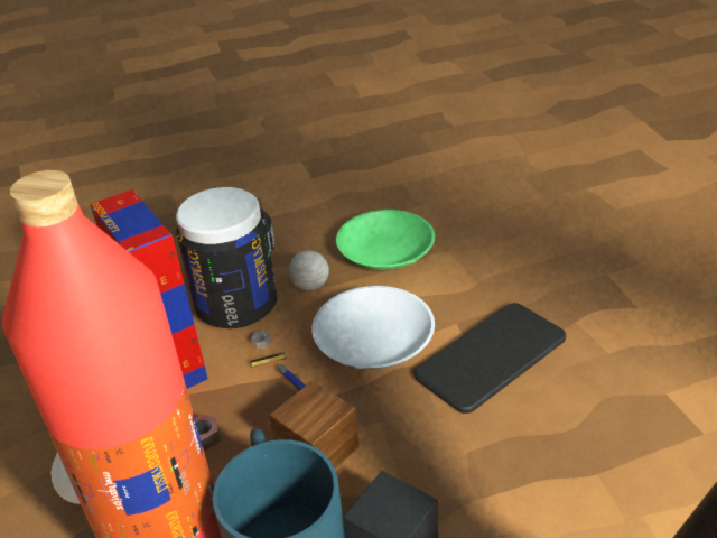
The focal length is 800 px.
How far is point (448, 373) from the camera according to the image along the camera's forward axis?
0.711 meters

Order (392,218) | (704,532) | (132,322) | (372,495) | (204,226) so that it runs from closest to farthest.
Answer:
(704,532), (132,322), (372,495), (204,226), (392,218)

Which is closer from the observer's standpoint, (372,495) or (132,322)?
(132,322)

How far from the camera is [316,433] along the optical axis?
61.4 centimetres

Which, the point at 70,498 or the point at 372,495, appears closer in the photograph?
the point at 372,495

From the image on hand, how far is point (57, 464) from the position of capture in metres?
0.611

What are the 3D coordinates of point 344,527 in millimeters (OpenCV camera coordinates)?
(-10, 181, 561)

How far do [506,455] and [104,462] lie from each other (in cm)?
31.9

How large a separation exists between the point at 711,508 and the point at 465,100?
884 mm

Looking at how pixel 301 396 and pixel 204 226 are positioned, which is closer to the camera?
pixel 301 396

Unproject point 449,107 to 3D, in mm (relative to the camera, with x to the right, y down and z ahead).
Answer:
(130, -230, 1140)

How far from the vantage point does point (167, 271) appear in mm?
652

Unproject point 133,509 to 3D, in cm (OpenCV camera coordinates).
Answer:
(-14.4, 15.4, 51.3)

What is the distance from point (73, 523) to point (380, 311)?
33.3 cm

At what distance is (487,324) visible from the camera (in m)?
0.759

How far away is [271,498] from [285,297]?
0.856 ft

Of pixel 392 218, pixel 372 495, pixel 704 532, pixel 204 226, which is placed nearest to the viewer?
pixel 704 532

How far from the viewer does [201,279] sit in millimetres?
751

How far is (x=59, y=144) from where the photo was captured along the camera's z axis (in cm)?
112.6

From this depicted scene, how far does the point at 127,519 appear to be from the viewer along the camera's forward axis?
0.518 metres

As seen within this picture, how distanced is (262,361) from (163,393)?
0.264 m

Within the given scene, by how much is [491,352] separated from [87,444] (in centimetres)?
38.0

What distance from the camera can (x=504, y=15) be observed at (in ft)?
4.617
